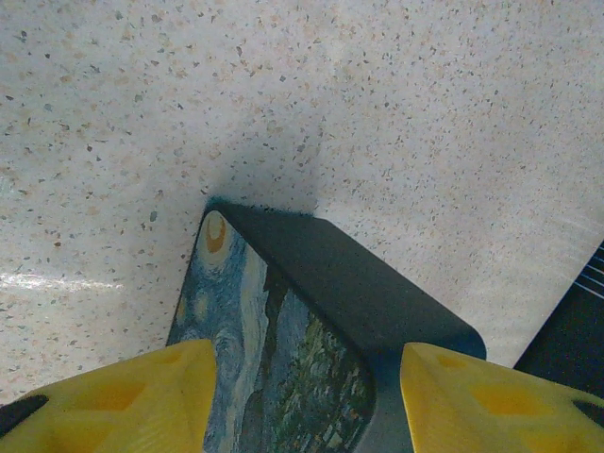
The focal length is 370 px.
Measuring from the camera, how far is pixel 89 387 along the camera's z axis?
6.7 cm

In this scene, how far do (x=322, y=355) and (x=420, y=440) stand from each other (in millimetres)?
44

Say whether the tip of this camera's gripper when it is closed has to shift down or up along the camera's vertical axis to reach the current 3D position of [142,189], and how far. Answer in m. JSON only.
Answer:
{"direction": "up", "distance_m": 0.051}

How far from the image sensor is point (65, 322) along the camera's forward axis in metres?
0.18

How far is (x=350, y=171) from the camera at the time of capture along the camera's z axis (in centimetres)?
23.2

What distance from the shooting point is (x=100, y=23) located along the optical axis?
13.3cm

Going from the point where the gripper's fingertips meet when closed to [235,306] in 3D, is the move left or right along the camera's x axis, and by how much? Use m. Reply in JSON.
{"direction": "left", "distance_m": 0.031}

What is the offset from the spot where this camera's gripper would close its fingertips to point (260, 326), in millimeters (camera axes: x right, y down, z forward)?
(-18, 6, 53)

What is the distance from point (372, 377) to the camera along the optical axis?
0.10 metres

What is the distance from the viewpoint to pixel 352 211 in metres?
0.25

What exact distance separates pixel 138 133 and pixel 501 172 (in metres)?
0.31

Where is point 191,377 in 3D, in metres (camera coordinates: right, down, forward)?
(-0.023, 0.032, 0.076)

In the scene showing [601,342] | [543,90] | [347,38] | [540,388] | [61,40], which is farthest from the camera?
[601,342]

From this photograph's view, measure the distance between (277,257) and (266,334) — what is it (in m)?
0.03

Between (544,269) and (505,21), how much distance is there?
396 millimetres

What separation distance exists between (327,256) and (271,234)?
0.03 meters

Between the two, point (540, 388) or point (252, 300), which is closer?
point (540, 388)

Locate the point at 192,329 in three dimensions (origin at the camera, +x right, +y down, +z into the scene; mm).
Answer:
(-57, 54, 191)

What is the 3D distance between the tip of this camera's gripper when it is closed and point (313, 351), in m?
0.03

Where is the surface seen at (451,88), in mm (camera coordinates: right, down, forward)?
(101, -93, 246)

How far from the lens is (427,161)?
268 millimetres

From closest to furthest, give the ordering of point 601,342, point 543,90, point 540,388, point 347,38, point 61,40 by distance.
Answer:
1. point 540,388
2. point 61,40
3. point 347,38
4. point 543,90
5. point 601,342

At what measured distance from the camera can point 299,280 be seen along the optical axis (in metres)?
0.14

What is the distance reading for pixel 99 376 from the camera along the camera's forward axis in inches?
2.77

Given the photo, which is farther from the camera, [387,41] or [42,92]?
[387,41]

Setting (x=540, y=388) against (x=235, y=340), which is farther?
(x=235, y=340)

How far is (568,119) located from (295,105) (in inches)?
12.21
